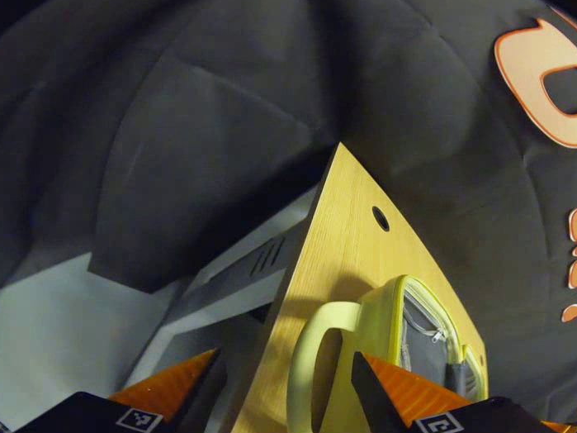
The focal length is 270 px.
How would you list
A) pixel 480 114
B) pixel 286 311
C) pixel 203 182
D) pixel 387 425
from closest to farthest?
pixel 387 425, pixel 286 311, pixel 480 114, pixel 203 182

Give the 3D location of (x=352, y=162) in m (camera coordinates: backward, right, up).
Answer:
(-0.547, 0.135, 0.134)

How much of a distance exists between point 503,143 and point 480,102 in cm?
11.0

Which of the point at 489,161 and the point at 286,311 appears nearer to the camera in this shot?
the point at 286,311

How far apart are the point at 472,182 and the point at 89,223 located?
95.6 cm

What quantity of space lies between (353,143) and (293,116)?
0.157m

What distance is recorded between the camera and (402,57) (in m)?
0.381

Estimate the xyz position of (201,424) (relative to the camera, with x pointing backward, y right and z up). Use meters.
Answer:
(-0.077, -0.040, -0.102)

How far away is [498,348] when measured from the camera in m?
0.662

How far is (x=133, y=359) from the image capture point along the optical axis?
616mm

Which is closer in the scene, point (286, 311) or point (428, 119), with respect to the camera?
point (286, 311)

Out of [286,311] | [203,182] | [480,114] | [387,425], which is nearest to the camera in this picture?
[387,425]

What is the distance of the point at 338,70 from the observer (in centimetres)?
44.5

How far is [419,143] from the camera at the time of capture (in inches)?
19.62

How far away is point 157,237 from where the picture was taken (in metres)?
0.653

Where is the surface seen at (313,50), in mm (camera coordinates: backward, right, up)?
(-401, 43, 354)

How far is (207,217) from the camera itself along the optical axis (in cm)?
64.9

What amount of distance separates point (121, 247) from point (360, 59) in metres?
0.789

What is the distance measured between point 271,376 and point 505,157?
0.609 m

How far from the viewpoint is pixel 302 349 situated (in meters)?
0.138

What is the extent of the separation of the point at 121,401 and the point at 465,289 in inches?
36.72

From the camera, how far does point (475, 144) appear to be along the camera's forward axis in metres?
0.438
